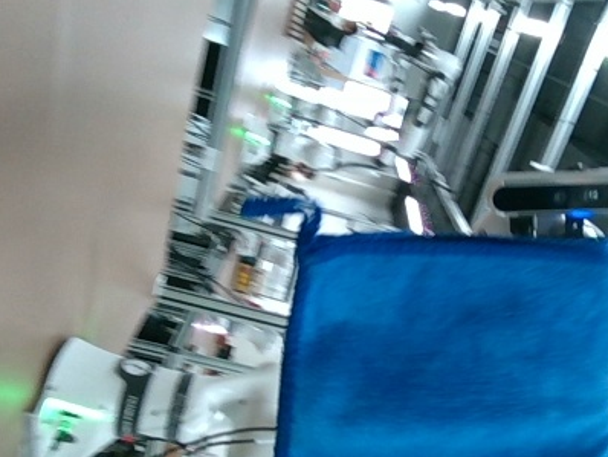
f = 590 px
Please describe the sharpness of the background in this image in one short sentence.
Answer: The background is noticeably blurred.
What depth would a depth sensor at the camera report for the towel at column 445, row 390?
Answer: Somewhere near 18.2 centimeters.
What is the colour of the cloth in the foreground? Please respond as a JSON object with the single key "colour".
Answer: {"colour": "blue"}
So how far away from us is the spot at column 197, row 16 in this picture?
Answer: Depth: 136.2 centimeters.
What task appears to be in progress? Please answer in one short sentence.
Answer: A robot appears to be handling a piece of cloth.
